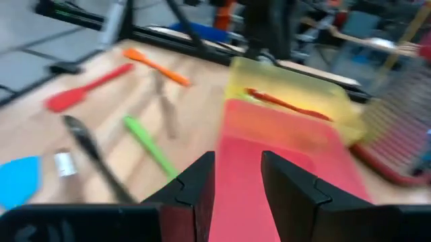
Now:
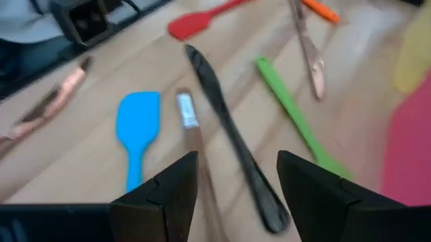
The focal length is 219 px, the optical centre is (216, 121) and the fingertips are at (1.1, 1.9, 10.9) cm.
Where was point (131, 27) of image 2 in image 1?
[6, 108]
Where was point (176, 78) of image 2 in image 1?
[54, 142]
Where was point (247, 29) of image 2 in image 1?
[117, 97]
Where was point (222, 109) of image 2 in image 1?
[97, 158]
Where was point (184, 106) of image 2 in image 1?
[61, 162]
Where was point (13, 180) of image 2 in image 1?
out of view
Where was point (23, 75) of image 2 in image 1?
out of view
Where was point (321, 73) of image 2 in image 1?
[175, 120]
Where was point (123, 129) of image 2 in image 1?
[3, 191]
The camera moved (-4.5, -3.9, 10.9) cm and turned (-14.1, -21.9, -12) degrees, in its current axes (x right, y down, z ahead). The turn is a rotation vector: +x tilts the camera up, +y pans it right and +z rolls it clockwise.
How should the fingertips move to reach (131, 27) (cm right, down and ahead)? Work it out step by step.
Match in image 1: (6, 108)
Lens distortion: small
Corrected for the turn = (6, 108) rotated by (14.1, 21.9, 12) degrees = (131, 32)
Parallax in y = 32 - 27 = 5 px, too small to triangulate
Estimated depth ≈ 29.5 cm
Right of the camera ≈ -11.6 cm
Down from the camera ≈ -12.8 cm
From the fingertips = (right, down, depth) - fingertips = (-11.6, -12.8, 29.5) - (1.1, 1.9, 10.9) = (-12.7, -14.7, 18.6) cm
Would the fingertips close on that exact spot? no
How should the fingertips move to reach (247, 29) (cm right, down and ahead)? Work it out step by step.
Match in image 1: (117, 97)
Lens distortion: small
Corrected for the turn = (117, 97) rotated by (14.1, 21.9, 12) degrees = (216, 33)
Parallax in x = 216 - 247 = -31 px
Pixels from centre = 216 - 216 = 0 px
Depth = (focal length × move right - pixels from centre × move ahead) / parallax = (219 × (-4.5) - 0 × 10.9) / (-31) = (-985.5 - 0) / (-31) = -985.5 / (-31) = 31.8 cm
Right of the camera = (x - centre x) × depth / focal length = (247 - 216) × 31.8 / 219 = 4.5 cm
Down from the camera = (y - centre y) × depth / focal length = (29 - 121) × 31.8 / 219 = -13.4 cm
From the fingertips = (right, down, depth) - fingertips = (4.5, -13.4, 31.8) - (1.1, 1.9, 10.9) = (3.4, -15.3, 20.9) cm
Would the fingertips close on that exact spot? no
